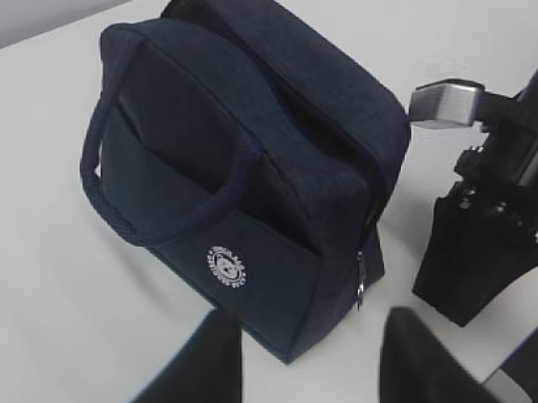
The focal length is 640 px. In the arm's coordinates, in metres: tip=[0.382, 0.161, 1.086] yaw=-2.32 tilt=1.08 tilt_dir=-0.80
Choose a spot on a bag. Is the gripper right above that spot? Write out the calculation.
Bag: at (248, 179)
Where the gripper would land: below the image
Offset right in the image ≈ -0.017 m
Offset up in the image ≈ 0.187 m
Image right, in the arm's axes = (cos(yaw), sin(yaw)) = (cos(-2.32), sin(-2.32)) = (-0.681, -0.732)
Image up, in the arm's axes = (-sin(yaw), cos(yaw)) = (0.732, -0.681)
Move = offset right * image right + offset up * image up = -0.017 * (-0.681, -0.732) + 0.187 * (0.732, -0.681) = (0.148, -0.115) m
New position = tip + move = (0.382, 0.161) + (0.148, -0.115) = (0.530, 0.046) m
Length of the move = sqrt(0.148^2 + (-0.115)^2) = 0.187 m
Lined up (within 0.02 m)? 0.187 >= 0.02, so no
